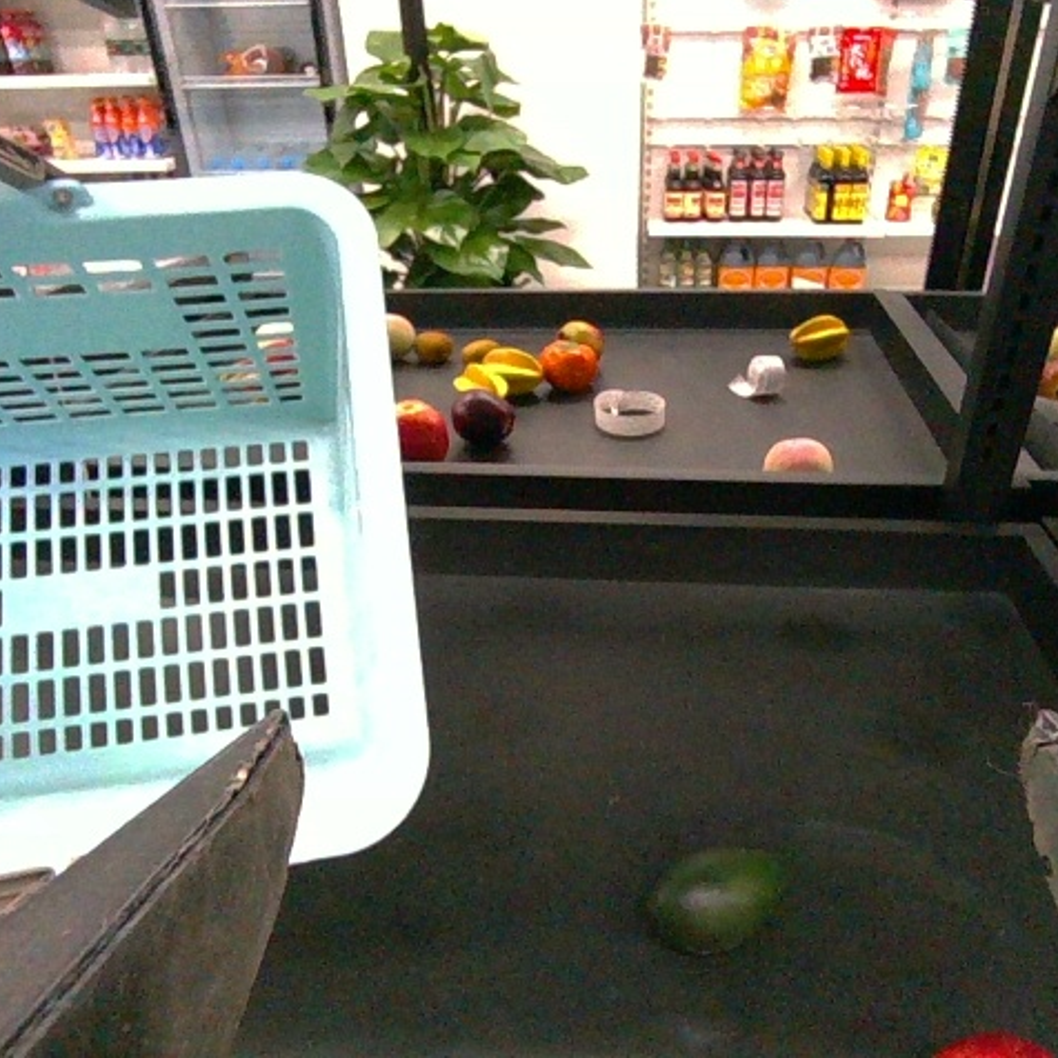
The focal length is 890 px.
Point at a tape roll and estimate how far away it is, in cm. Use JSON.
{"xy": [630, 414], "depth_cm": 123.9}
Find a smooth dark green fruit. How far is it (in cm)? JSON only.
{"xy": [714, 896], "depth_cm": 53.7}
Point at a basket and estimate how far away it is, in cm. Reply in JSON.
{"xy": [132, 547], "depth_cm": 49.3}
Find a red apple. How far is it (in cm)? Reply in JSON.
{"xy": [423, 430], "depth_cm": 113.1}
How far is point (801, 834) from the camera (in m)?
0.622
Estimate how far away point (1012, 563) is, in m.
0.850
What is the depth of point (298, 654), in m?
0.500
